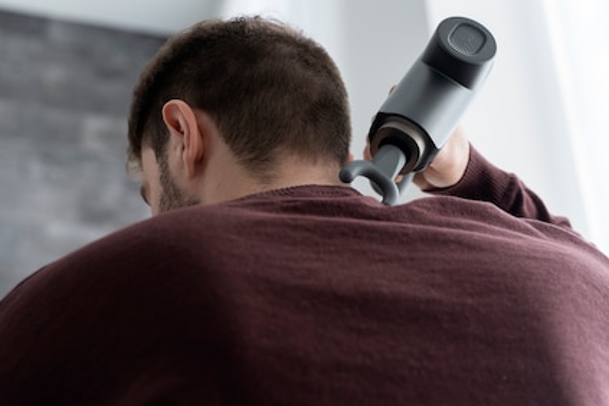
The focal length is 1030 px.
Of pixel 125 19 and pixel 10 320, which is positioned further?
pixel 125 19

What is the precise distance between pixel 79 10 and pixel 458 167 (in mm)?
3715

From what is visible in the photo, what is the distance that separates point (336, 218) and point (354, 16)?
45.7 inches

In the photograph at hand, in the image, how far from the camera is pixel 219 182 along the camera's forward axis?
1029 millimetres

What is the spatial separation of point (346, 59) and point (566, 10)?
0.49 metres

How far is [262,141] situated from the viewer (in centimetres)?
103

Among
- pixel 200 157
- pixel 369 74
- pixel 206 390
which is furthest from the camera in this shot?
pixel 369 74

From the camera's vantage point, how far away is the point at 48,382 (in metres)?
0.74

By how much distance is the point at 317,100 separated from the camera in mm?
1067

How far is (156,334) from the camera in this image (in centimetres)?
74

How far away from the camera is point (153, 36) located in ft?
15.9

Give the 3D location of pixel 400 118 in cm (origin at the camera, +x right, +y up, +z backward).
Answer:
(10, 9, -106)

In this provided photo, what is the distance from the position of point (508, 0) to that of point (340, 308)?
1108 mm

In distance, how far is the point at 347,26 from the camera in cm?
195

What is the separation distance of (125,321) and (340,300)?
159 millimetres

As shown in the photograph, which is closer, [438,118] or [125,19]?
[438,118]

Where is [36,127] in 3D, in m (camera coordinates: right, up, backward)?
(-1.17, 0.33, -4.48)

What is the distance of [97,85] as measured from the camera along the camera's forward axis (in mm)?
4647

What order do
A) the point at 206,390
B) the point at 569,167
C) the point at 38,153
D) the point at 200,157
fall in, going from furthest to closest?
the point at 38,153 > the point at 569,167 > the point at 200,157 > the point at 206,390

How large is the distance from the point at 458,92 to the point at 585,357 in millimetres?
347

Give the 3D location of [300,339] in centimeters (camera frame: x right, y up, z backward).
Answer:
(0, -10, -74)

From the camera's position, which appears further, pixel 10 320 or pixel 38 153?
pixel 38 153

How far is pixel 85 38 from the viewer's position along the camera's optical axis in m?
4.73
